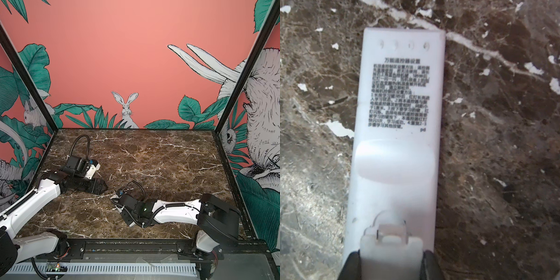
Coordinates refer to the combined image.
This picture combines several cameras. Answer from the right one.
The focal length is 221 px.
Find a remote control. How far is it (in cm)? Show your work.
Pixel: (400, 97)
Opposite edges: (351, 174), (437, 181)
Span in pixels = √((437 − 351)² + (181 − 174)²) = 86 px
Physical span ≈ 4.6 cm
Depth = focal length × physical span / span in pixels = 221 × 4.6 / 86 = 11.8 cm
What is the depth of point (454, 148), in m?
0.136
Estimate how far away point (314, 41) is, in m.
0.150
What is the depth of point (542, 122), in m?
0.133
